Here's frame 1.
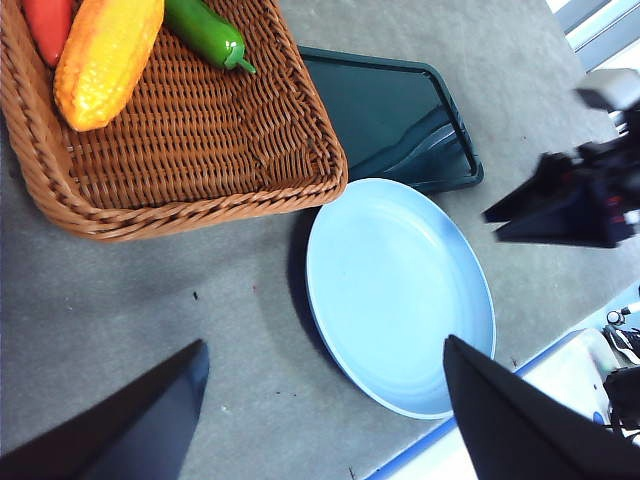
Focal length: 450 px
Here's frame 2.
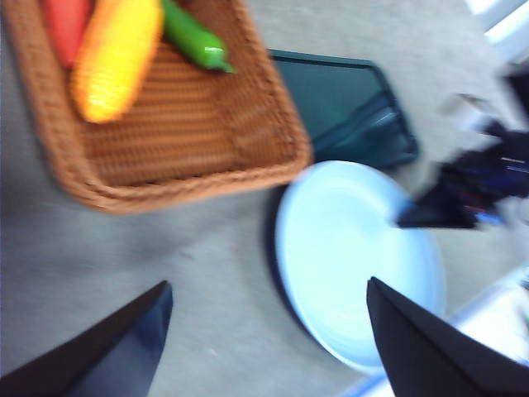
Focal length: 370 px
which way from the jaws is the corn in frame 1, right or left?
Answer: left
